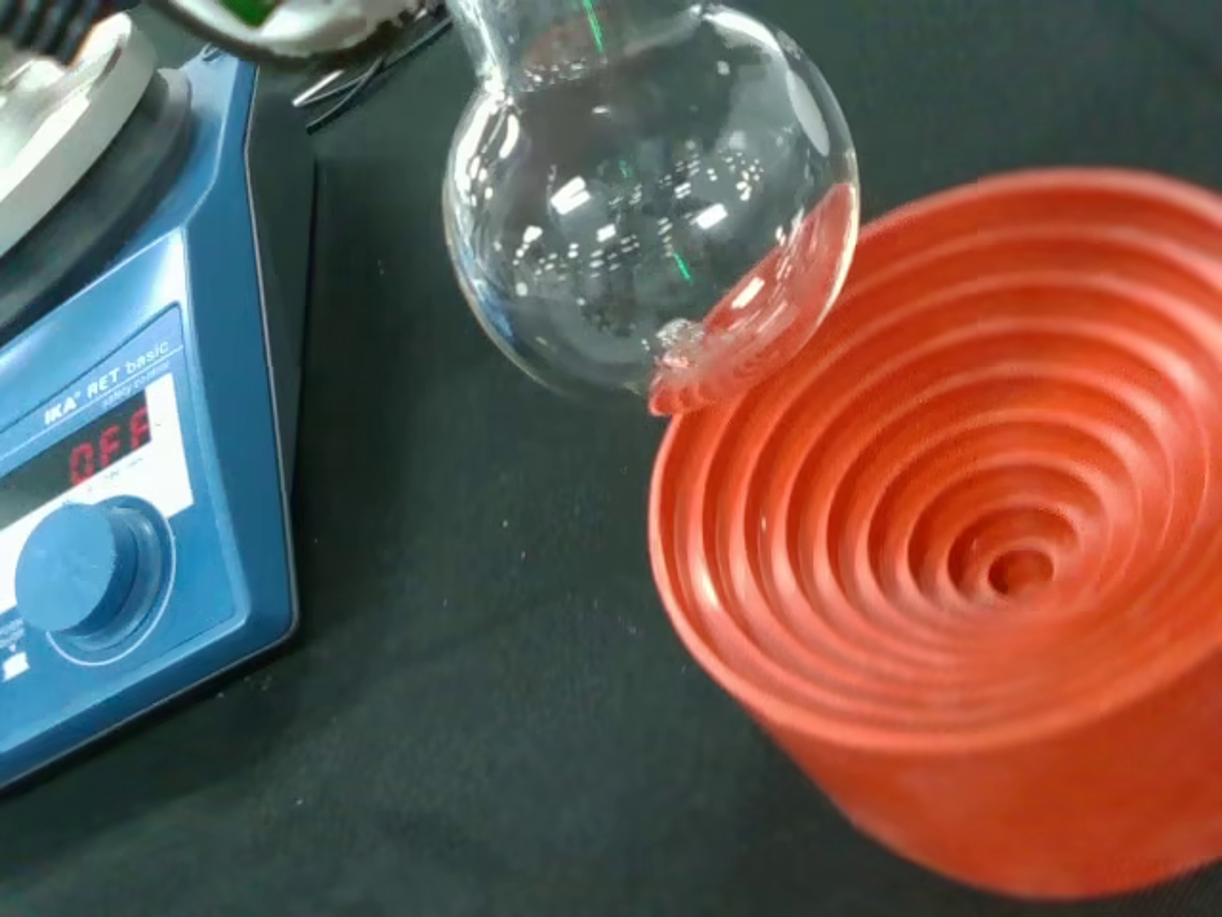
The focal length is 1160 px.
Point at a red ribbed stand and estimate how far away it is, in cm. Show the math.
Pixel: (974, 631)
Edges: (934, 195), (934, 870)
Span in pixels = 870 - 195 = 675 px
Actual span: about 10.5 cm
Distance from the camera = focal length * actual span / span in pixels = 1160 * 10.5 / 675 = 18.0 cm
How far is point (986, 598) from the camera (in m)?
0.179
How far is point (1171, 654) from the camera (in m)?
0.129
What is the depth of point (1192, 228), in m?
0.164
